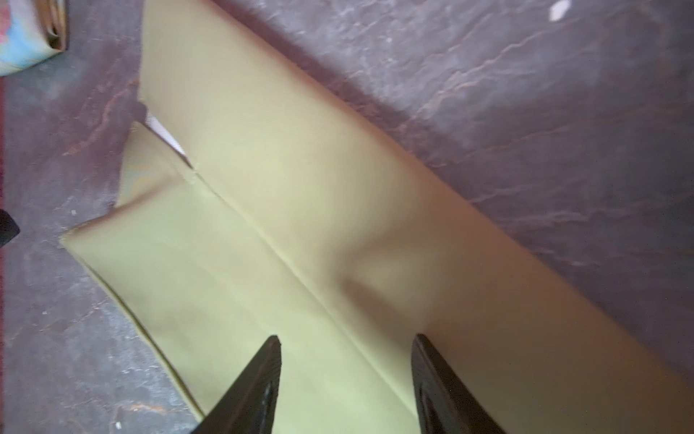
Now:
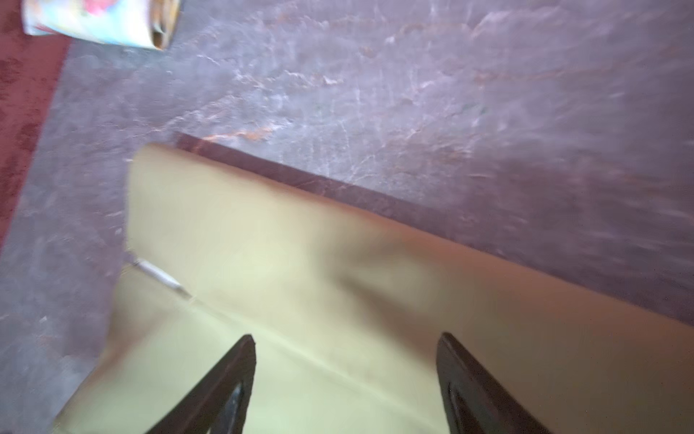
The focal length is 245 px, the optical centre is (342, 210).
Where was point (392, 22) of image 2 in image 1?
out of view
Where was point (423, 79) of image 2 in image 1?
out of view
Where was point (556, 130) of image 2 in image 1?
out of view
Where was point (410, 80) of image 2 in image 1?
out of view
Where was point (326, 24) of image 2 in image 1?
out of view
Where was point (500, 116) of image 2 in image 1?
out of view
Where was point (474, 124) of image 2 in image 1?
out of view
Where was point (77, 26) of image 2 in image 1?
out of view
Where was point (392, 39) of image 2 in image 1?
out of view
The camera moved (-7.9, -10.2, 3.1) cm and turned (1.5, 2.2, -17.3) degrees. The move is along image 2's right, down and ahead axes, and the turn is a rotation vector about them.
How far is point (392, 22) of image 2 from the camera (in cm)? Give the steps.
Same point in image 1: out of view, so can't triangulate
Estimated depth ≈ 15.2 cm
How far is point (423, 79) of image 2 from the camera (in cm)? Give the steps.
Same point in image 1: out of view, so can't triangulate
Estimated depth ≈ 14.0 cm
